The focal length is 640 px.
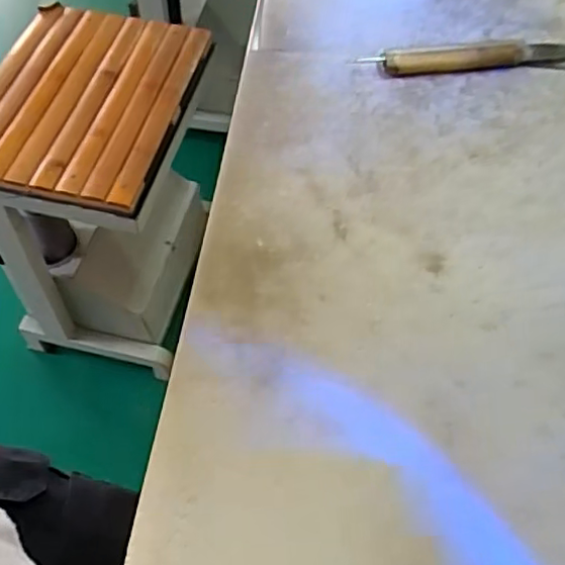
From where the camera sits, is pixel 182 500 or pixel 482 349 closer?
pixel 182 500

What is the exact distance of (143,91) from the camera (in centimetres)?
91.1

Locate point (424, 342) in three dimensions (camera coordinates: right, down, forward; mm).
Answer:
(85, 36, 386)

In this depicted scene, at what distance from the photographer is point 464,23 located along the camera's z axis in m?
0.588

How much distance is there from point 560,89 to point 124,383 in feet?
3.028

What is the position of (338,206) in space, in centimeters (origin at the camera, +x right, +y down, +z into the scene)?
(3.9, -5.3, 45.2)

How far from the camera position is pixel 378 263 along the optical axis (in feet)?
1.406

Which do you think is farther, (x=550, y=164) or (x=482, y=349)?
(x=550, y=164)

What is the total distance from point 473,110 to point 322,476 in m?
0.324

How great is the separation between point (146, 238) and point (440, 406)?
0.805 m

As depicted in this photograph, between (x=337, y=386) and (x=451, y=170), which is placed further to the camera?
(x=451, y=170)

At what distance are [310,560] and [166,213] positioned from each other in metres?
0.895

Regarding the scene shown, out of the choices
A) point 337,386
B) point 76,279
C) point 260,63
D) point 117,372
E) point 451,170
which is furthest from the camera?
point 117,372

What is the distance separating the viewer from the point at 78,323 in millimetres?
1106

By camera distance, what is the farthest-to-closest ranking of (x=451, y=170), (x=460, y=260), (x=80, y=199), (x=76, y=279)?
(x=76, y=279) → (x=80, y=199) → (x=451, y=170) → (x=460, y=260)

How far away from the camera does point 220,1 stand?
5.120 ft

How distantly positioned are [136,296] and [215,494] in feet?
2.518

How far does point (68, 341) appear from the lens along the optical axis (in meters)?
1.133

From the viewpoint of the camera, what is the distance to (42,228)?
1081mm

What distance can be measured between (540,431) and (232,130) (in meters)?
0.304

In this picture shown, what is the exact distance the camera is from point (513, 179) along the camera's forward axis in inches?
18.55

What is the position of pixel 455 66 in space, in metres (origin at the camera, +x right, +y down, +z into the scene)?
(0.141, -0.177, 0.539)

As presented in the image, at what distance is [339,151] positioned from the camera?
19.12 inches
